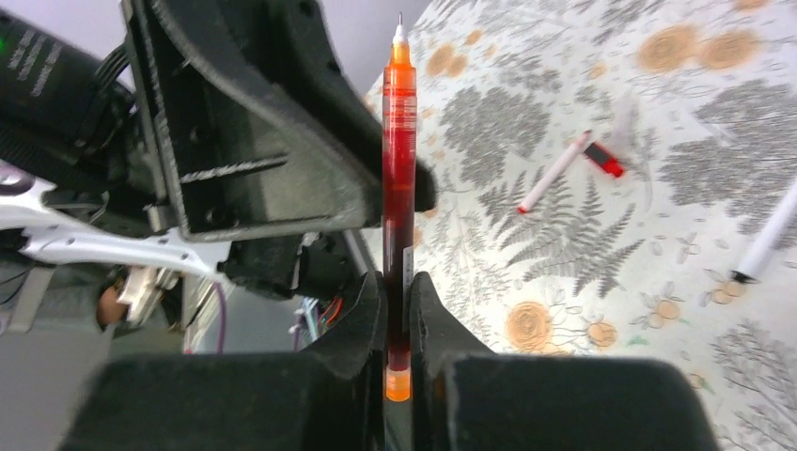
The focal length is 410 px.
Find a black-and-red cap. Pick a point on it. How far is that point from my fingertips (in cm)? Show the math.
Where the fingertips would meet: at (400, 280), depth: about 14.9 cm
Black-and-red cap: at (601, 160), depth: about 30.5 cm
Forward = object depth - fingertip depth = 30.5 - 14.9 = 15.6 cm
Right of the fingertips: about 15.1 cm
Down from the fingertips: about -7.1 cm
Total distance = sqrt(forward^2 + right^2 + down^2) = sqrt(15.6^2 + 15.1^2 + (-7.1)^2) = 22.8 cm
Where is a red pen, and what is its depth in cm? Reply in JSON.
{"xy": [398, 169], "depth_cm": 11.6}
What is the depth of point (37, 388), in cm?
174.2
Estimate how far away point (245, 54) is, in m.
0.148
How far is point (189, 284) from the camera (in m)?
1.049
